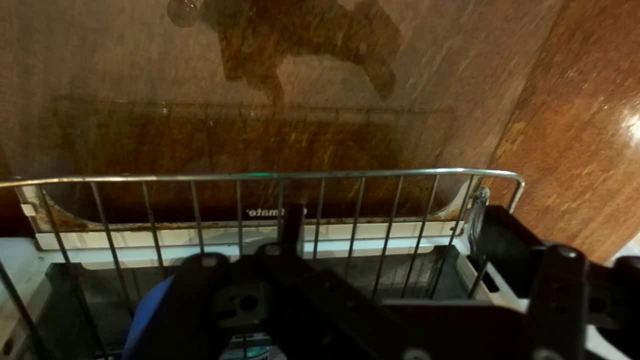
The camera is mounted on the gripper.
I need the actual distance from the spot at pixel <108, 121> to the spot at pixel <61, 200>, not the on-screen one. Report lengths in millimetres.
about 65 millimetres
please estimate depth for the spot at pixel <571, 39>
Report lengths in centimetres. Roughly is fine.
about 23 centimetres
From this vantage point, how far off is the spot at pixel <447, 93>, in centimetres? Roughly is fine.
about 24 centimetres
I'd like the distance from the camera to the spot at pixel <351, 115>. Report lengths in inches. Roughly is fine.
about 9 inches
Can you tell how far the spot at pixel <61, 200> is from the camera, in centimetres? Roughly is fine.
about 23 centimetres
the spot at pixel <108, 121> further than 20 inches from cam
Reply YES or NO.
NO
